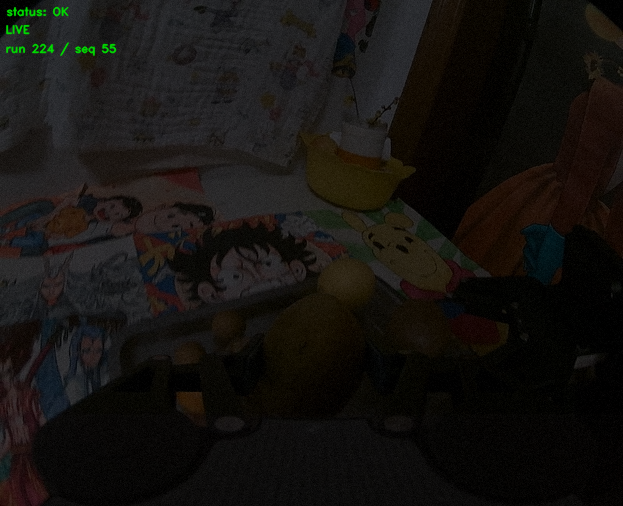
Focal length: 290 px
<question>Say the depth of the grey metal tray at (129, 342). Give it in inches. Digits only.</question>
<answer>7.7</answer>
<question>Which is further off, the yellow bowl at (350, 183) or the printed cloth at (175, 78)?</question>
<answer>yellow bowl</answer>
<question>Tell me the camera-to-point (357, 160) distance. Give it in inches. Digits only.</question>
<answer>18.4</answer>
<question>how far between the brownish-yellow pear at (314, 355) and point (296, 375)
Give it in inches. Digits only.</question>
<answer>0.5</answer>
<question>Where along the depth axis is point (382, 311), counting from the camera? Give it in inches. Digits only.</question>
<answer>12.6</answer>
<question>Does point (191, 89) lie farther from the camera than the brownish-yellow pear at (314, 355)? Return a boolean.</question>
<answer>true</answer>
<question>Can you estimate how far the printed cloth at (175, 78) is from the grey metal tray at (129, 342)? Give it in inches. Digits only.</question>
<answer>13.9</answer>
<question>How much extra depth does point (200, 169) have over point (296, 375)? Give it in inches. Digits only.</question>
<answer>13.4</answer>
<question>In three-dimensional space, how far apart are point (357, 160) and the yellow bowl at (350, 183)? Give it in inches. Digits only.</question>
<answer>2.0</answer>
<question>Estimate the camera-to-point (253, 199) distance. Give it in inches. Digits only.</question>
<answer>18.2</answer>
